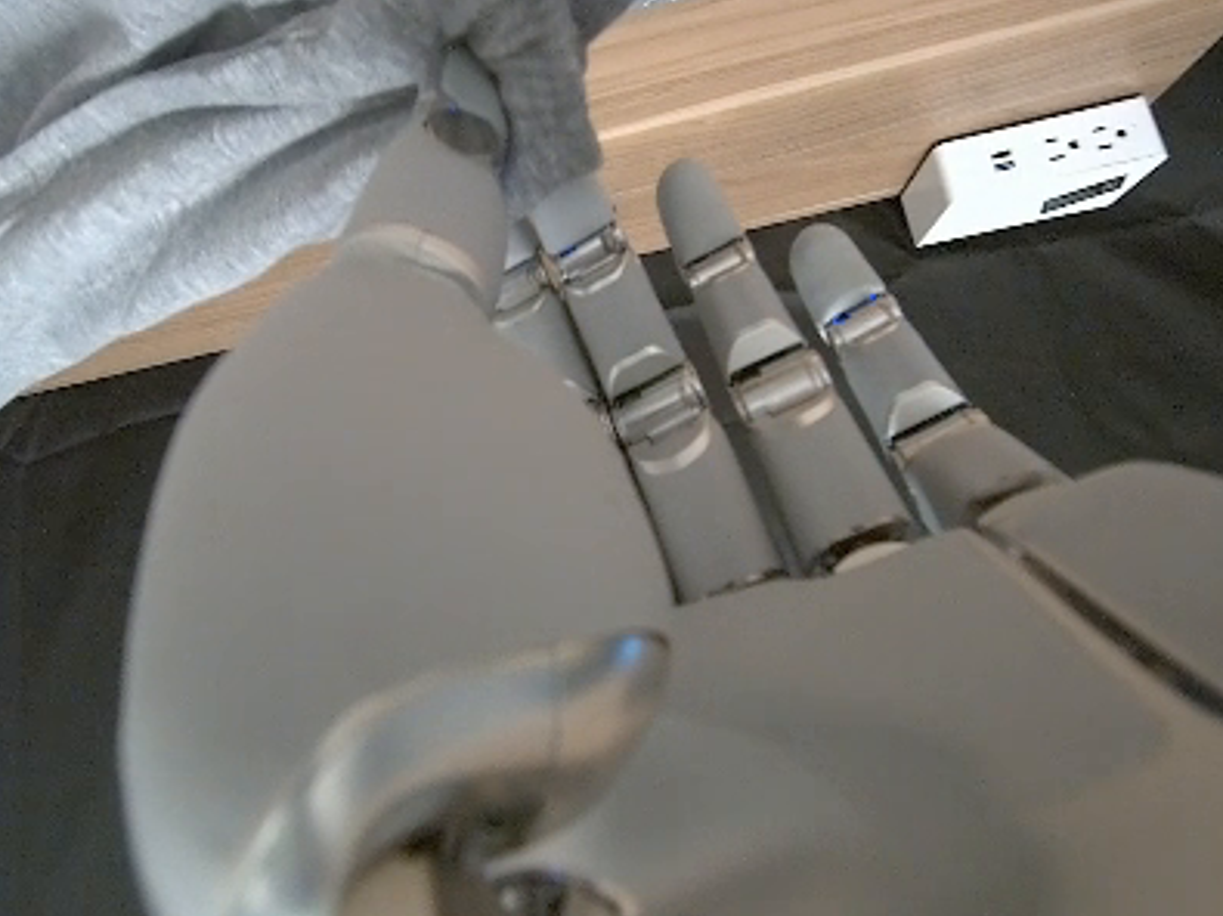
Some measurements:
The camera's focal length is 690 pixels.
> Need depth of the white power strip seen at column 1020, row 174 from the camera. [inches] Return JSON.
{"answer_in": 18.8}
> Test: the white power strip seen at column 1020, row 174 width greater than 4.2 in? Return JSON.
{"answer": false}
